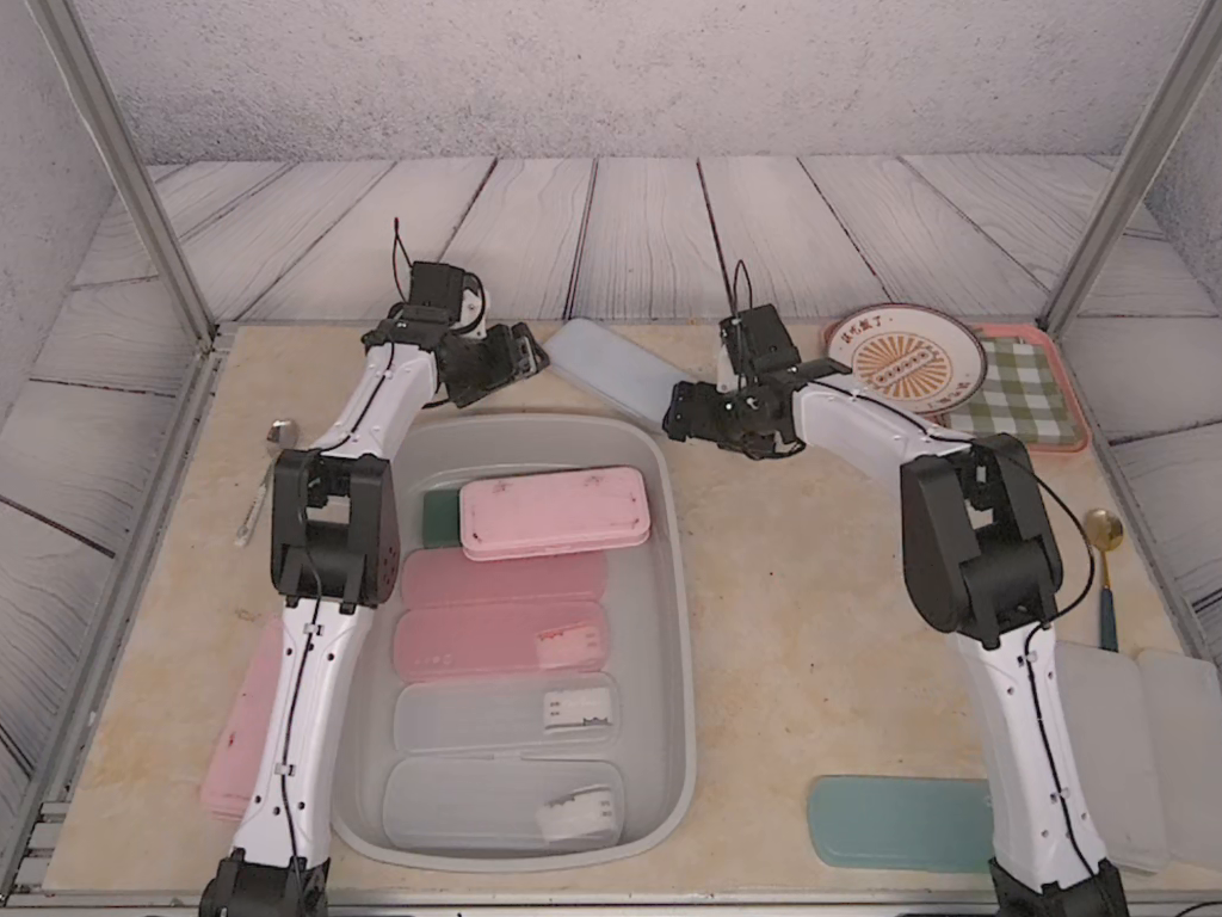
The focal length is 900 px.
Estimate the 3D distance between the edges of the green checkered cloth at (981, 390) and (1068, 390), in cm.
10.8
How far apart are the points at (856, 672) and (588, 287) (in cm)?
59.1
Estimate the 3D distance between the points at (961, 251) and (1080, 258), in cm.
14.7
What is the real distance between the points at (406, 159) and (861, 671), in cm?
76.7
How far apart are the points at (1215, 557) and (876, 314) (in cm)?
47.1
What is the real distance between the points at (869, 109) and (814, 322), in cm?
31.7
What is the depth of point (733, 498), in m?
1.061
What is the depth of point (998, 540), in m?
0.640
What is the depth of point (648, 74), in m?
0.999
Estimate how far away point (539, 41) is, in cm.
97.1
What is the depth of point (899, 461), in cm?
67.6
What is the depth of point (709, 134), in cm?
105.7
